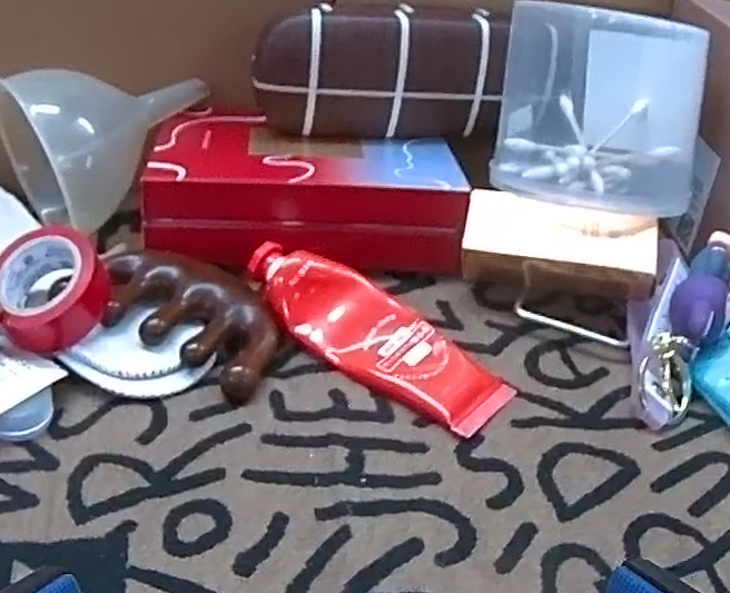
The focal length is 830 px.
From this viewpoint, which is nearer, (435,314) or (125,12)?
(435,314)

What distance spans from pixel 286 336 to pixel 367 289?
0.125ft

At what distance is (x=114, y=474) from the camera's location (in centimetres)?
26.9

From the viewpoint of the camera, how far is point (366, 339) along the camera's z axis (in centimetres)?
32.1

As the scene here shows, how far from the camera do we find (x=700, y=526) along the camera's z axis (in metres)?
0.260

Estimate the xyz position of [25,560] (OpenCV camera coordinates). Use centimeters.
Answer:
(-10.7, 8.1, 23.6)

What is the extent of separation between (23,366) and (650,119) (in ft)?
0.879

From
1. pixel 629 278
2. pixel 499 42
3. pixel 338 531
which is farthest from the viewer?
pixel 499 42

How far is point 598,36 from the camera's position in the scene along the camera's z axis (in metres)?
0.321

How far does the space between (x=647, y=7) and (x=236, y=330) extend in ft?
0.924

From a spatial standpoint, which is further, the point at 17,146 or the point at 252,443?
the point at 17,146

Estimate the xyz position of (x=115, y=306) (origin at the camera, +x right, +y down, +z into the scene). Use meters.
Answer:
(-0.098, 0.003, 0.318)

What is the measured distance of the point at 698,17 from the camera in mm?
385

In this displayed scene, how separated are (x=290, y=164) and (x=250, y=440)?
0.136 m

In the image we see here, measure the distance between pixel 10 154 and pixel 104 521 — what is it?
23.0 cm

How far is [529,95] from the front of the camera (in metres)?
0.350

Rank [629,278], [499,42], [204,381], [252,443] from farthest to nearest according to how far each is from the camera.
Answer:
[499,42]
[629,278]
[204,381]
[252,443]

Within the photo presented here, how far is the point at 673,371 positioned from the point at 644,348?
0.015 meters

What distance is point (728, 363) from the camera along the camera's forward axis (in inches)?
12.44

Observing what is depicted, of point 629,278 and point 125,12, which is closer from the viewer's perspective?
point 629,278

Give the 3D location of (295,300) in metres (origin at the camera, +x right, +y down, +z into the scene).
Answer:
(-0.027, 0.002, 0.328)

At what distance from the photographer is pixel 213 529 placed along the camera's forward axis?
0.248 metres

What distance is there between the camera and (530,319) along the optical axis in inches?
13.64
